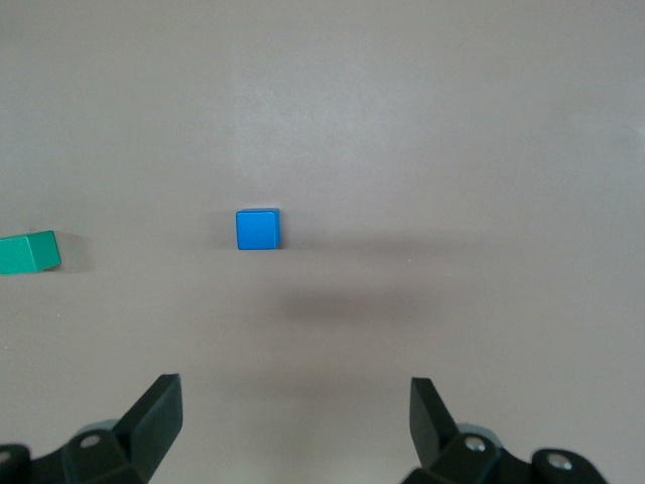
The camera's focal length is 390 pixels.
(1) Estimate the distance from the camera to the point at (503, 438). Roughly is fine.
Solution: 597 mm.
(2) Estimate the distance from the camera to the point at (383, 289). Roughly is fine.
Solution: 557 mm.
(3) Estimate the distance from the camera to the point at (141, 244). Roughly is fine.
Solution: 549 mm.
